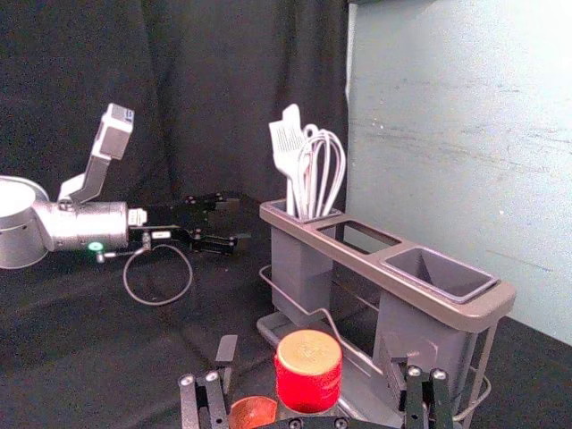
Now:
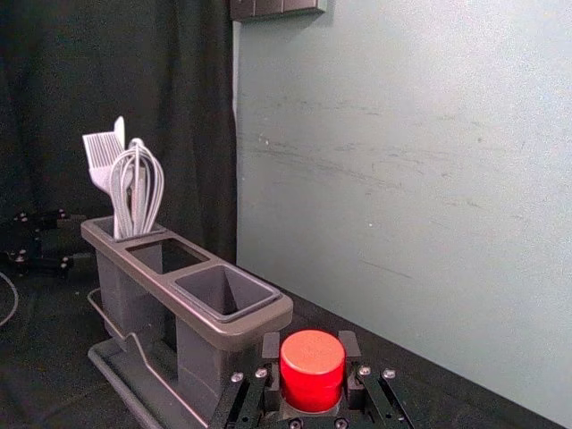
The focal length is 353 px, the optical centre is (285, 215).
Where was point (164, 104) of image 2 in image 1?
[281, 92]
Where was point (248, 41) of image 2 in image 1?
[363, 23]
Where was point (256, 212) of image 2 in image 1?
[367, 197]
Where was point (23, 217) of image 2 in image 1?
[192, 200]
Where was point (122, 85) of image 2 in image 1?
[245, 76]
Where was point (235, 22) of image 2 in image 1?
[351, 4]
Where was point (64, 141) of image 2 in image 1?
[195, 132]
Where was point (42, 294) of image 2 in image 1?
[199, 269]
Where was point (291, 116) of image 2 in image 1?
[411, 98]
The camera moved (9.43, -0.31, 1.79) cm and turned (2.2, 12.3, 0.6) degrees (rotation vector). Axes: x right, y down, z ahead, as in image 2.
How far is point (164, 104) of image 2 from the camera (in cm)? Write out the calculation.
Match in image 1: (281, 92)
Lens distortion: small
With the camera's turn undone = (281, 92) rotated by (-2.2, -12.3, -0.6) degrees = (203, 105)
Parallax in x = 203 - 164 = 39 px
Pixels from centre = 203 - 285 = -82 px
Depth = (focal length * move right - pixels from centre * move ahead) / parallax = (353 * 9.43 - (-82) * 1.79) / 39 = (3328.79 - (-146.78)) / 39 = 3475.57 / 39 = 89.1 cm
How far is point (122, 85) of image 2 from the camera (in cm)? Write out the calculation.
Match in image 1: (245, 76)
Lens distortion: small
With the camera's turn undone = (245, 76) rotated by (-2.2, -12.3, -0.6) degrees = (165, 86)
Parallax in x = 165 - 122 = 43 px
Pixels from centre = 165 - 285 = -120 px
Depth = (focal length * move right - pixels from centre * move ahead) / parallax = (353 * 9.43 - (-120) * 1.79) / 43 = (3328.79 - (-214.8)) / 43 = 3543.59 / 43 = 82.4 cm
